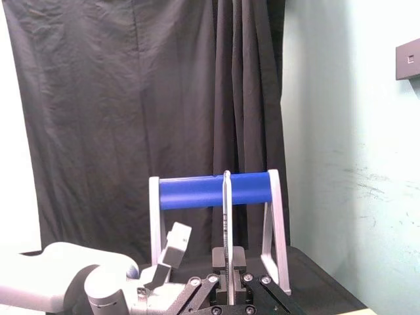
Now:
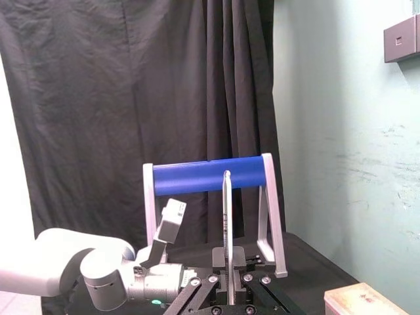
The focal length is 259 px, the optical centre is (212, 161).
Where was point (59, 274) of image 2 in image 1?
[63, 292]
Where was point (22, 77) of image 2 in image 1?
[33, 80]
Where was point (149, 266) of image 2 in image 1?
[152, 287]
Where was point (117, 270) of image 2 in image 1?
[120, 290]
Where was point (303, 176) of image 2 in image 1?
[309, 187]
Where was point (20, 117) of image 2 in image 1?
[30, 120]
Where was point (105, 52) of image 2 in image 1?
[115, 58]
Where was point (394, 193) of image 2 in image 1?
[402, 212]
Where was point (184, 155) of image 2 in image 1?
[190, 163]
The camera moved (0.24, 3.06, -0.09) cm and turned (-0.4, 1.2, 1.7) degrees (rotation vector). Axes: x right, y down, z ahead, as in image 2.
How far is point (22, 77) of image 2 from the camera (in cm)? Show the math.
In image 1: (33, 80)
Lens distortion: small
Corrected for the turn = (33, 80) rotated by (0.4, -1.2, -1.7) degrees = (22, 82)
Shift in y = 82 - 77 = 5 px, too small to triangulate
Estimated depth ≈ 133.6 cm
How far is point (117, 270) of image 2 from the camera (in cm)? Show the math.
In image 1: (120, 290)
Lens distortion: small
Corrected for the turn = (120, 290) rotated by (0.4, -1.2, -1.7) degrees = (118, 291)
Shift in y = 291 - 270 = 21 px
Pixels from centre = 291 - 161 = 130 px
Depth = (focal length · move down - pixels from centre · move ahead) / shift = (259 · 3.06 - 130 · (-0.09)) / 21 = (792.54 - (-11.7)) / 21 = 804.24 / 21 = 38.3 cm
